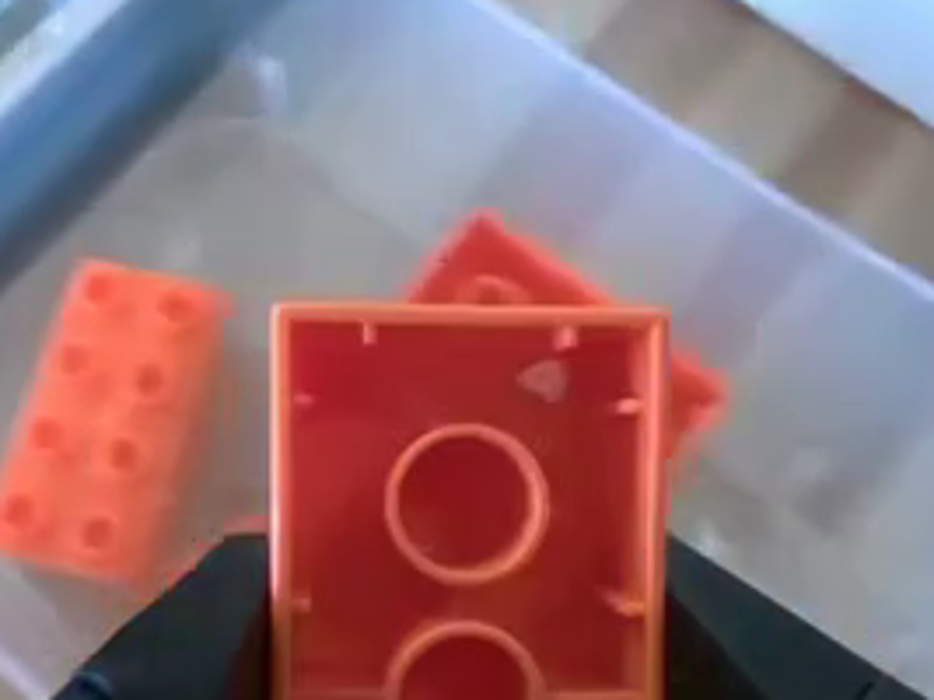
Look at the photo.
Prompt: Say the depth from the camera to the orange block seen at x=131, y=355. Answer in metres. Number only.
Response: 0.230

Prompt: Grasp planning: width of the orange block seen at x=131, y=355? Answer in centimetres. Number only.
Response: 3.5

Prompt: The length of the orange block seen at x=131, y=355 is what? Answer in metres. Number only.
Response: 0.063

